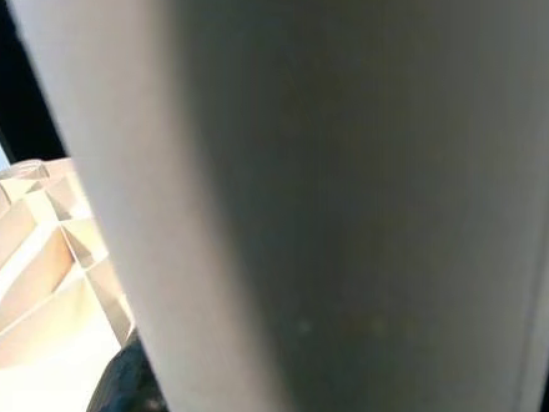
Operator: What distance is there between point (261, 380) and point (538, 254) (m)?
Robot: ~0.033 m.
Operator: how far away is point (396, 146) from the camera in this shot
Measure in m.
Robot: ~0.044 m.
Operator: what is distance of point (228, 299) to the camera
Measure in m.
Robot: ~0.052 m.
